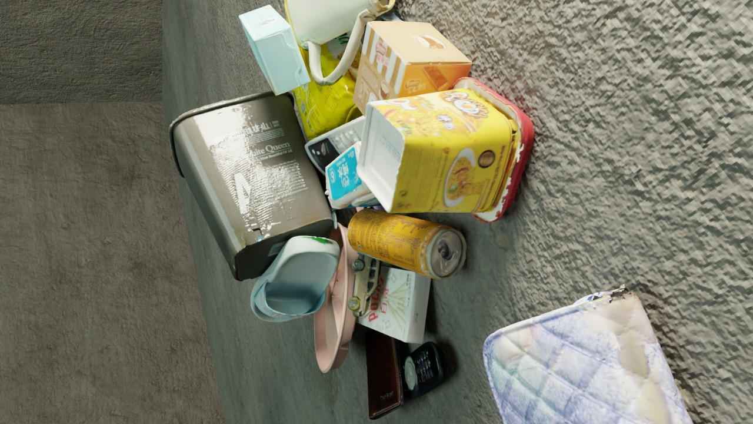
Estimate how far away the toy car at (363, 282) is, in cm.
69.7
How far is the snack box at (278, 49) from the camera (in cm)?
72.7
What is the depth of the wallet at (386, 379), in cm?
74.0
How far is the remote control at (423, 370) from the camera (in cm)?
66.4
